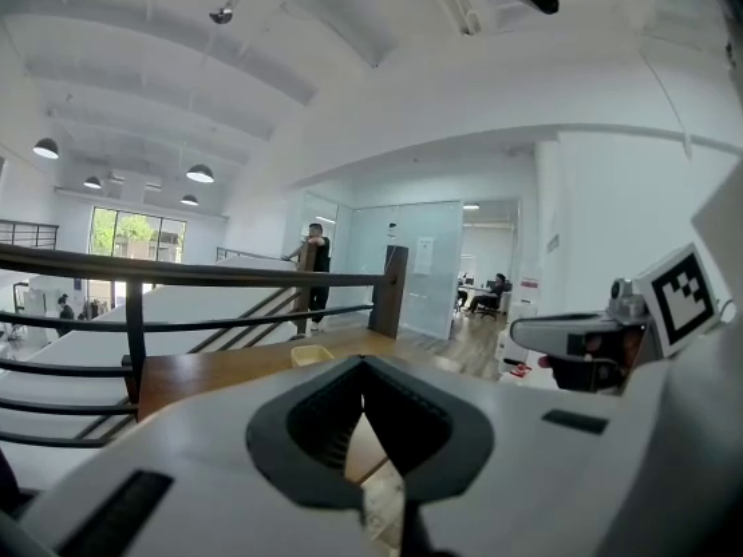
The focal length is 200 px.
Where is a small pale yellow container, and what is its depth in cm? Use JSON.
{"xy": [311, 355], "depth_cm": 65.2}
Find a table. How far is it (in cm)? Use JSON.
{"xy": [201, 378], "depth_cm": 41.8}
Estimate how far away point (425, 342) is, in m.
2.932
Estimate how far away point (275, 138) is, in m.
3.701
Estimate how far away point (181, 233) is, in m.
4.697
